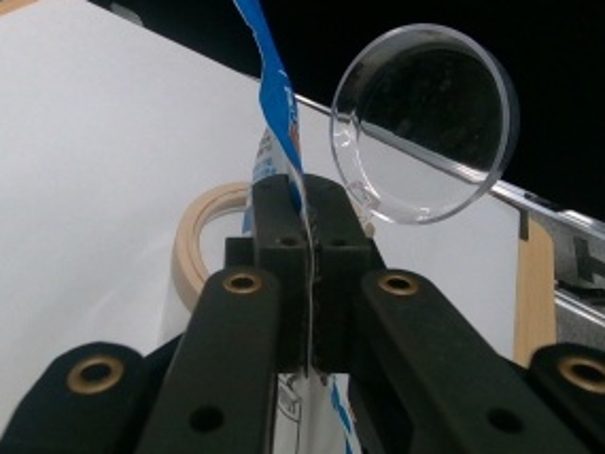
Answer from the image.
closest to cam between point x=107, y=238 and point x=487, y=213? Point x=107, y=238
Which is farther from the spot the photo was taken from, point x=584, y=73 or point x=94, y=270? Point x=584, y=73
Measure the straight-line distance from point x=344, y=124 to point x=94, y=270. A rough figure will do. 0.17 metres
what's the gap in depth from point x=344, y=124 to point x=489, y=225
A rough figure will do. 0.20 metres
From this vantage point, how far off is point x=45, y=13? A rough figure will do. 0.42 metres
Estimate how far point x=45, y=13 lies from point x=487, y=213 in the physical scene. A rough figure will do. 0.45 metres
